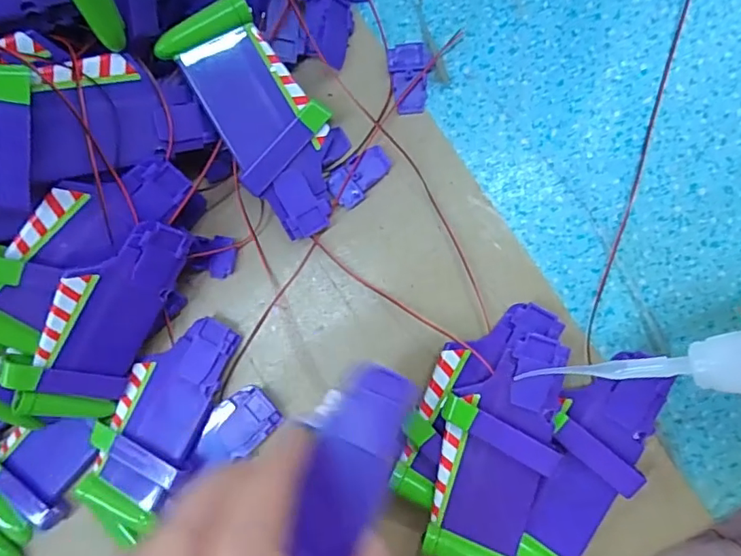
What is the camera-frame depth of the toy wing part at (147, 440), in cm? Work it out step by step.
Edge pixels: (197, 320), (110, 529)
Real size parallel to the image plane ≈ 9.6 cm
Size in the image = √((197 - 110)² + (529 - 320)²) = 226 px
Focal length ≈ 520 px
Distance from the camera = focal length · real size / size in the image = 520 · 9.6 / 226 = 22.1 cm
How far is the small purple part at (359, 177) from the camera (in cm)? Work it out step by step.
Edge pixels: (333, 197), (386, 153)
Real size parallel to the image plane ≈ 2.8 cm
Size in the image = √((386 - 333)² + (197 - 153)²) = 69 px
Distance from the camera = focal length · real size / size in the image = 520 · 2.8 / 69 = 21.1 cm
